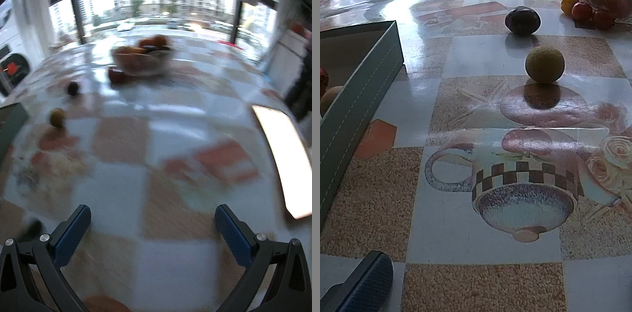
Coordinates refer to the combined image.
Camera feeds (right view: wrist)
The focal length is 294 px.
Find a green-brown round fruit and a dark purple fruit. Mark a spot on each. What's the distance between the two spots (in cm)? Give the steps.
Green-brown round fruit: at (544, 63), depth ≈ 17.1 cm
Dark purple fruit: at (522, 21), depth ≈ 21.4 cm
Gap in the image plane ≈ 5.6 cm
Depth gap = 21.4 − 17.1 = 4.3 cm
Total distance = √(gap in the image plane² + depth gap²) = √(5.6² + 4.3²) = 7.1 cm
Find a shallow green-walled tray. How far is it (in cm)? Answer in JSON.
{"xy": [354, 103], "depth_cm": 13.9}
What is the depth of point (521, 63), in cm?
19.9
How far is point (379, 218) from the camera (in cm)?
12.5
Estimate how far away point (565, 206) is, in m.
0.131
